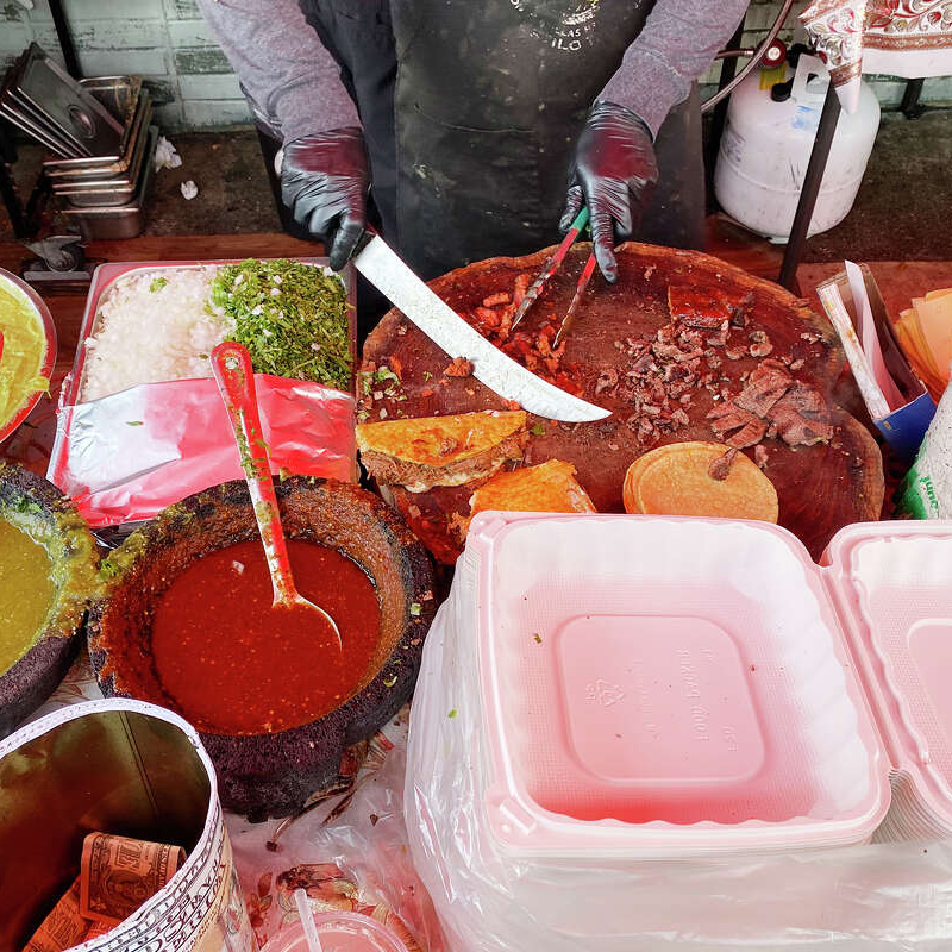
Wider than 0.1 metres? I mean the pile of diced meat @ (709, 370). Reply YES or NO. YES
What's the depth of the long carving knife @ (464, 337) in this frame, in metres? Approximately 1.032 metres.
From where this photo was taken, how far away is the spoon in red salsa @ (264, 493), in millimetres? About 861 millimetres from the camera.
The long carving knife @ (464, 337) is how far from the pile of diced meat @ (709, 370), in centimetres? Around 22.9 centimetres, point to point.
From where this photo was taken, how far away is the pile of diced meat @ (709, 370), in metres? About 1.041 metres.
